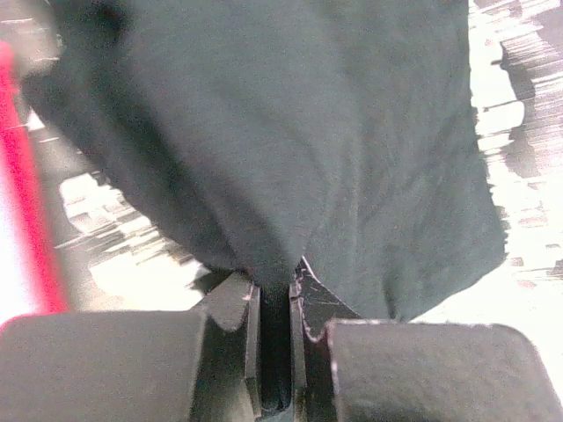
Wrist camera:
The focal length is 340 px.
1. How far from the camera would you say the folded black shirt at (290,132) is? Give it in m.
0.175 m
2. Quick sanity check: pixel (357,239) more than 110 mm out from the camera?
yes
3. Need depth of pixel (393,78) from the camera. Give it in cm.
23.1 cm
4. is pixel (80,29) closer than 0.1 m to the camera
no
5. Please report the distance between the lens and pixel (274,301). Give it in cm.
9.8 cm
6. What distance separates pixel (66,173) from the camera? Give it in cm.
20.7 cm
